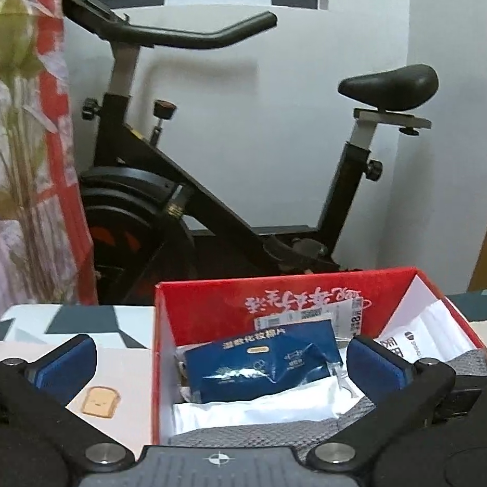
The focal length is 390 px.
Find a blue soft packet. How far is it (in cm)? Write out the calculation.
Position in the image: (269, 361)
Edges: (188, 381), (336, 346)
Size in the image = √((336 - 188)² + (381 - 346)²) = 152 px
Actual size ≈ 13.5 cm
Depth = focal length · actual size / size in the image = 390 · 13.5 / 152 = 34.6 cm
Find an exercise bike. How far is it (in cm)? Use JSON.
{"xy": [136, 194], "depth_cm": 91.8}
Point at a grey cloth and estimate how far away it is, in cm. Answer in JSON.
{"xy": [298, 434], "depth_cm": 26.6}
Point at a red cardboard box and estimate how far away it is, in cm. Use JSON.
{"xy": [194, 312], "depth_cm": 41.5}
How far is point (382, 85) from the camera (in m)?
0.768
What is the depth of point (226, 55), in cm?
103.5
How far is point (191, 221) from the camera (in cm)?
100.9
